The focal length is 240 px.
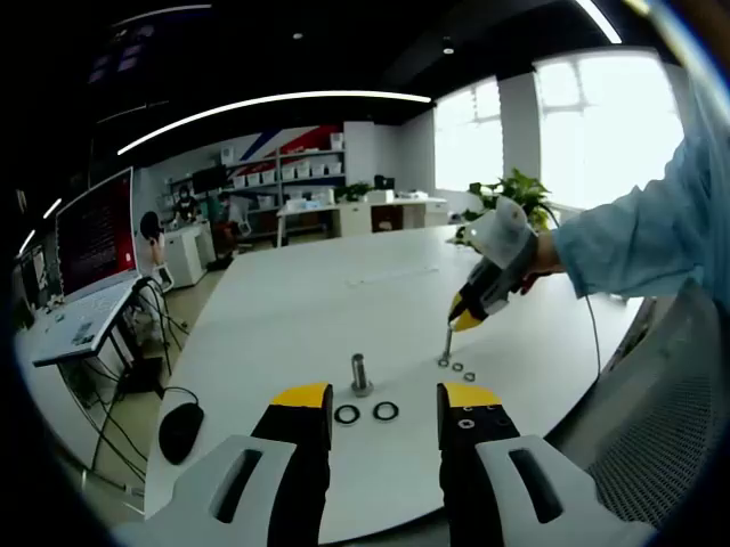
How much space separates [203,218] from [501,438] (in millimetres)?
4404

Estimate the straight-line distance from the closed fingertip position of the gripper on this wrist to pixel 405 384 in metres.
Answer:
0.240

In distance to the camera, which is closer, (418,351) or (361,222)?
(418,351)

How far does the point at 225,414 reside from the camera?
0.852ft

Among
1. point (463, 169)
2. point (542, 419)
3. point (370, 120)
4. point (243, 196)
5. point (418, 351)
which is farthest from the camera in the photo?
point (370, 120)

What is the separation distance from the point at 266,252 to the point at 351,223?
2.115 m

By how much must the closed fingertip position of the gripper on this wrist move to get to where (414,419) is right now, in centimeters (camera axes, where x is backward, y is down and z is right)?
(-14.9, 13.5, 4.6)

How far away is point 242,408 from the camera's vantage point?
0.907 ft

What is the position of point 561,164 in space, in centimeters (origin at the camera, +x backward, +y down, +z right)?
(-181.9, -119.9, 191.9)

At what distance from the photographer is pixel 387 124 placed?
523.4 centimetres

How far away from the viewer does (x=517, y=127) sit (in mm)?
2196

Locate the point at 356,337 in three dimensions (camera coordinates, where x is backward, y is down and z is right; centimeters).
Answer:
(-44.9, 11.5, -4.7)

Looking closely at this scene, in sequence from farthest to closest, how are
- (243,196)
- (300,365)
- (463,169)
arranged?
(243,196), (463,169), (300,365)

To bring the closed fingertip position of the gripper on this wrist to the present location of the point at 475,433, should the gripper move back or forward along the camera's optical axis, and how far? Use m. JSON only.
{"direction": "back", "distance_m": 0.057}

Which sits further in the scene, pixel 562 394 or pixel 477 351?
pixel 477 351

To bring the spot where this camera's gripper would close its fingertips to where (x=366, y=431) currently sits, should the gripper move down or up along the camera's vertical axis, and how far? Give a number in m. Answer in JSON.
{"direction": "down", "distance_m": 0.143}

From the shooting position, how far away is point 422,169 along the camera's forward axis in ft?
15.660

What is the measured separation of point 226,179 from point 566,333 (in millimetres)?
4408

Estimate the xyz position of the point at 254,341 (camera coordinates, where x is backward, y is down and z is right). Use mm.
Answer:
(-435, 131, -259)

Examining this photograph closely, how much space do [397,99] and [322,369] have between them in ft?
18.477

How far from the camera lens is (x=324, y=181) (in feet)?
16.802

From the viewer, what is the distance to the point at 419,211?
11.137 ft

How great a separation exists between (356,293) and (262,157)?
564.2 centimetres

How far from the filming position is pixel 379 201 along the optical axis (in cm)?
320.6

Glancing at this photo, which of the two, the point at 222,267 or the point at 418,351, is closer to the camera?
the point at 418,351

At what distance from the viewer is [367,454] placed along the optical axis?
22.8 cm

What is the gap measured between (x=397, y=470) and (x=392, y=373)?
0.545 ft
